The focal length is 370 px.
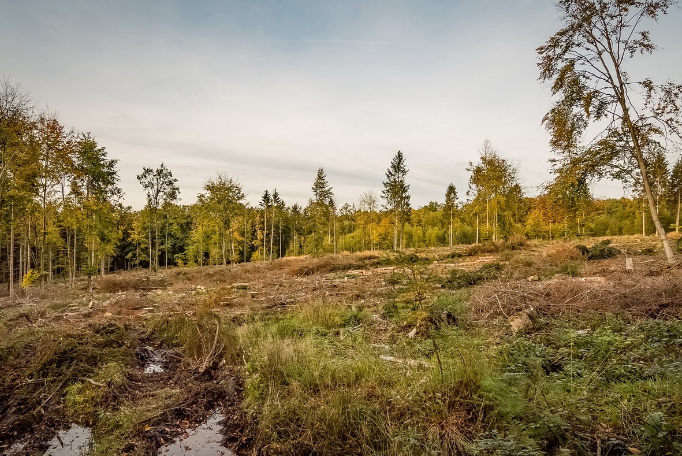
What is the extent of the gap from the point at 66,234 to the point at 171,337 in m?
22.9

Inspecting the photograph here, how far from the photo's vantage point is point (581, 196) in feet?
43.4

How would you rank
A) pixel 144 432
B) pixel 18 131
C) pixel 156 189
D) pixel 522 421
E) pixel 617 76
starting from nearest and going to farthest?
pixel 522 421, pixel 144 432, pixel 617 76, pixel 18 131, pixel 156 189

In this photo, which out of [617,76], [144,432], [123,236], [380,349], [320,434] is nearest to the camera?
[320,434]

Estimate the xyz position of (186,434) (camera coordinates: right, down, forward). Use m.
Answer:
(-2.26, 3.07, 5.45)

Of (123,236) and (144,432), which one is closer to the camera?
(144,432)

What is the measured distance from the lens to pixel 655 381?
364 cm

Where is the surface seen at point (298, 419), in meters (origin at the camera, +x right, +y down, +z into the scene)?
(-0.53, 2.45, 4.66)

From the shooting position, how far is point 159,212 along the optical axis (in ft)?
128

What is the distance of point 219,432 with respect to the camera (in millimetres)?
5495

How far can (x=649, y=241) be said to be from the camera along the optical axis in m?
24.3

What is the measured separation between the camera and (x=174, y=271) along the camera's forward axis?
105ft

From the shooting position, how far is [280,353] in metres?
6.20

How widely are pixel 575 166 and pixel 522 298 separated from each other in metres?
6.94

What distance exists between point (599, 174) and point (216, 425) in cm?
1342

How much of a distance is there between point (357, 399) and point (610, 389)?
2712mm

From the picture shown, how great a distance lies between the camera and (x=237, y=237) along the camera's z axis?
1454 inches

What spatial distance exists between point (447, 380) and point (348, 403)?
120cm

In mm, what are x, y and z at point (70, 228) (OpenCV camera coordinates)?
(-16289, 118, 22949)

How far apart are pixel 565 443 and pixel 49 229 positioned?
86.8 feet

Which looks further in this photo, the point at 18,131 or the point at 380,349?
the point at 18,131

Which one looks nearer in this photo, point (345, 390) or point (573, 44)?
point (345, 390)

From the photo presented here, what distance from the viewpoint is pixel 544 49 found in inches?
480
